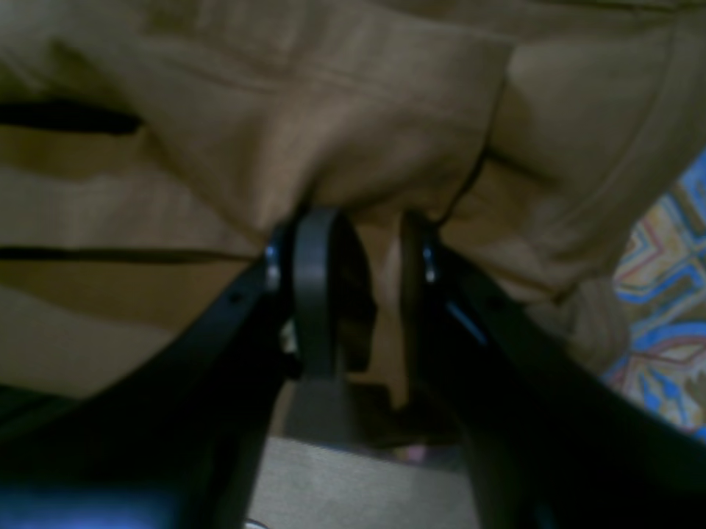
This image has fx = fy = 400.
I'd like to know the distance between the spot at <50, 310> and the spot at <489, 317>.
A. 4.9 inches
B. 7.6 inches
A. 4.9 inches
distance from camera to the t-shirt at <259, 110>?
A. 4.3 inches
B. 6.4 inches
A. 4.3 inches
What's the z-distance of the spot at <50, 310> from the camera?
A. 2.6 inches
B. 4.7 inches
B. 4.7 inches
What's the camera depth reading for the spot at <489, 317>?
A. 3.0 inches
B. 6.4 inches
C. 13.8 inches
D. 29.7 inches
A. 3.0 inches
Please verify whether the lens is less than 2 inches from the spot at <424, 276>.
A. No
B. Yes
A. No
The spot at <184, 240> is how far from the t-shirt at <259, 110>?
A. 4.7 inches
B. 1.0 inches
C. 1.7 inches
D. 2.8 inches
C. 1.7 inches
